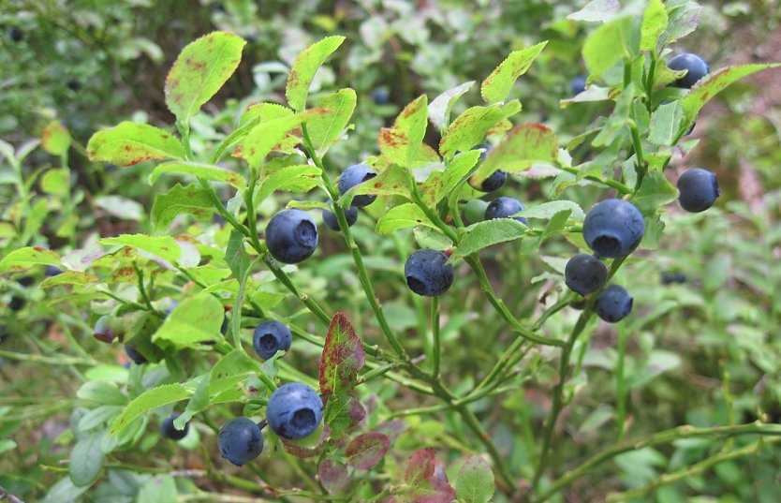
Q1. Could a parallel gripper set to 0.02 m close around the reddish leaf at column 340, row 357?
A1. yes

